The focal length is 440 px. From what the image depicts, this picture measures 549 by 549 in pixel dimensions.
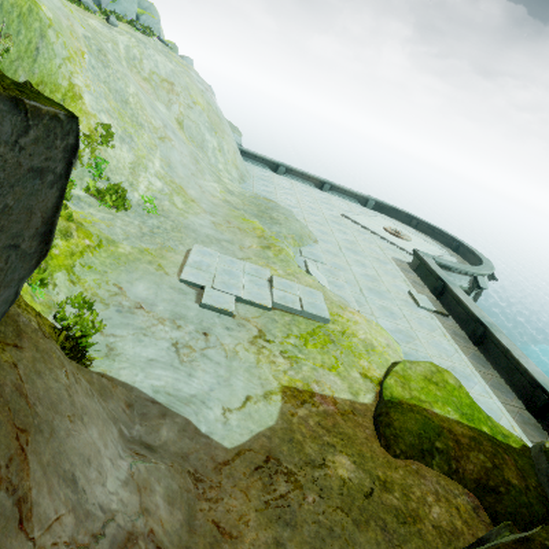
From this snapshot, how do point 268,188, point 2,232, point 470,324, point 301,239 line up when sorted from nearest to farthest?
1. point 2,232
2. point 470,324
3. point 301,239
4. point 268,188

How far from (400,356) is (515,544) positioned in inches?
280

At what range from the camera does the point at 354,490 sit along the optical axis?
276 inches

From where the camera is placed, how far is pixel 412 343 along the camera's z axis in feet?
46.7

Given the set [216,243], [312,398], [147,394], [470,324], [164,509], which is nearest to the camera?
[164,509]

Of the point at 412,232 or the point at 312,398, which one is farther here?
the point at 412,232

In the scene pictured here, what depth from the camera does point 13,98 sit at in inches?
78.5

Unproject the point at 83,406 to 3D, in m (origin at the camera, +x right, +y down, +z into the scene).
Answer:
(-1.88, 1.28, 4.44)

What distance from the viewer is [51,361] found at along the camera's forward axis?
13.5 ft

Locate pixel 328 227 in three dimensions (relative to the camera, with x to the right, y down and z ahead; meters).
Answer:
(2.95, -2.68, 23.76)

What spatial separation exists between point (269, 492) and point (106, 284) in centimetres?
547

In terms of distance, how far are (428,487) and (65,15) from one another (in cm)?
1749

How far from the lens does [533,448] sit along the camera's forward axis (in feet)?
32.4

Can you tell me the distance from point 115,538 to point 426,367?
8.62 m

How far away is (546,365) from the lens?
57.2 m

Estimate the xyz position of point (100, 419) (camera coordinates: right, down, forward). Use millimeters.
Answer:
(-1857, 1523, 4841)

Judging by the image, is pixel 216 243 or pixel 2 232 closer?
pixel 2 232

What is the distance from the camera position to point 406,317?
16.1m

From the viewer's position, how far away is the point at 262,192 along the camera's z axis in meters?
25.2

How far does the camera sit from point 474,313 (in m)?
16.7

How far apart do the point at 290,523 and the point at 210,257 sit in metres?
7.63

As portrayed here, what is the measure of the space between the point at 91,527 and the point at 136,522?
71cm

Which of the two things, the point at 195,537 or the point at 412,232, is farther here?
the point at 412,232
